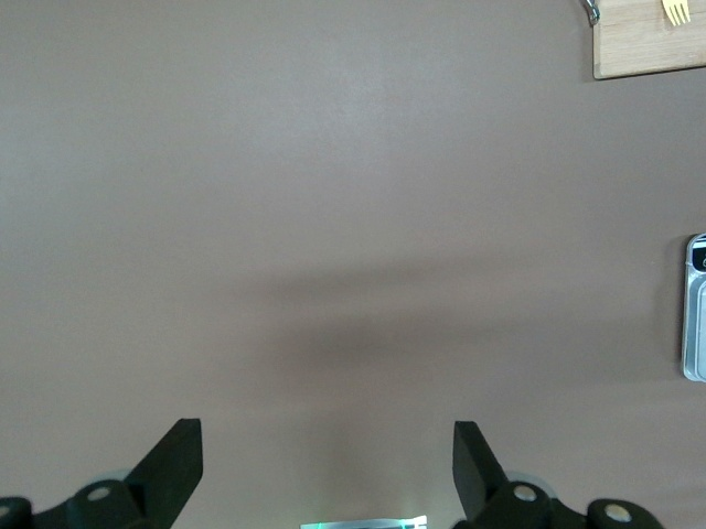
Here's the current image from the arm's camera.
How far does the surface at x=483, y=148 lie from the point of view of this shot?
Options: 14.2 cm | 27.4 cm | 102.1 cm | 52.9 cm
52.9 cm
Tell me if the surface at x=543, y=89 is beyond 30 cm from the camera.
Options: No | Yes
Yes
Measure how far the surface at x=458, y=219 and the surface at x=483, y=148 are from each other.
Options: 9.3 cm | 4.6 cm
9.3 cm
